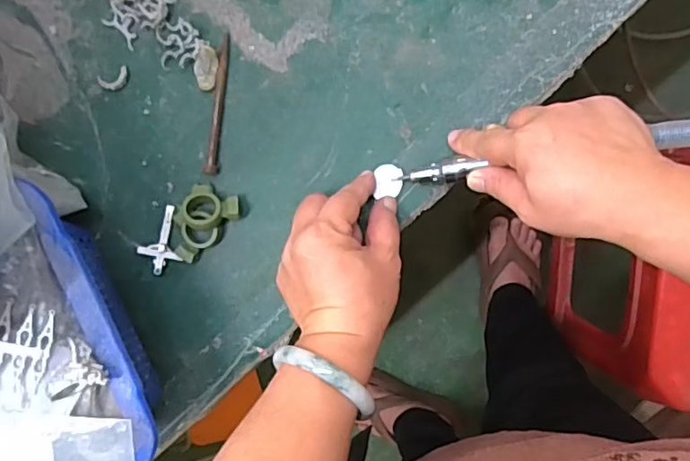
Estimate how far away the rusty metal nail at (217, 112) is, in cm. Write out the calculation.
Endpoints: (225, 33), (210, 175)
Real size: about 9.9 cm
Apparent size = sqrt((225 - 210)^2 + (175 - 33)^2) = 143 px
Focal length: about 570 px
Depth = focal length * real size / apparent size = 570 * 9.9 / 143 = 39.5 cm
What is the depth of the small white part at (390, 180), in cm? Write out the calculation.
Endpoints: (388, 163), (388, 197)
Real size: about 2.3 cm
Apparent size = 197 - 163 = 34 px
Depth = focal length * real size / apparent size = 570 * 2.3 / 34 = 38.6 cm
